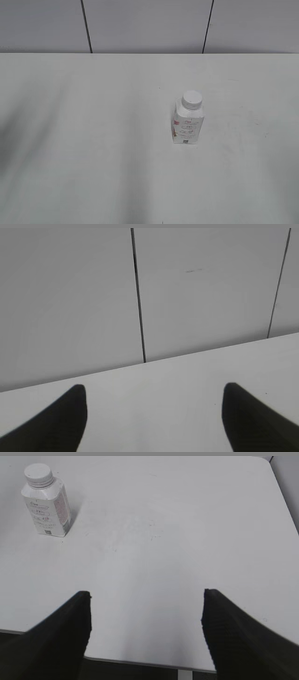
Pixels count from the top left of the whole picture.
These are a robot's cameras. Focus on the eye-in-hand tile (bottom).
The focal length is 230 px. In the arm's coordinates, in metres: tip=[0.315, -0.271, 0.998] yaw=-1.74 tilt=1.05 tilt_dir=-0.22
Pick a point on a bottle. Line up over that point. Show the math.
Bottle: at (47, 510)
Where the gripper would land: (132, 679)
Offset right in the picture: about -0.150 m
Offset up in the picture: about 0.246 m
Picture right, in the arm's axes = (cos(yaw), sin(yaw)) = (cos(-1.74), sin(-1.74)) = (-0.168, -0.986)
Picture up, in the arm's axes = (-sin(yaw), cos(yaw)) = (0.986, -0.168)
Move = offset right * picture right + offset up * picture up = -0.150 * (-0.168, -0.986) + 0.246 * (0.986, -0.168) = (0.268, 0.107) m
New position = tip + move = (0.315, -0.271) + (0.268, 0.107) = (0.583, -0.164) m
Length of the move = sqrt(0.268^2 + 0.107^2) = 0.289 m
Lined up to begin with (within 0.02 m)? 0.289 >= 0.02, so no
